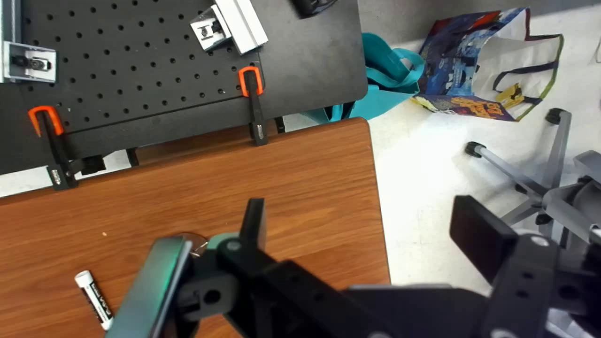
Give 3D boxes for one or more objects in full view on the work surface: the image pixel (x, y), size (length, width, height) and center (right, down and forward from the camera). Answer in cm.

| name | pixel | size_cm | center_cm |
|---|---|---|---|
| white marker | [84, 279] | [9.2, 1.8, 1.8] | [-28.7, 18.3, 48.7] |

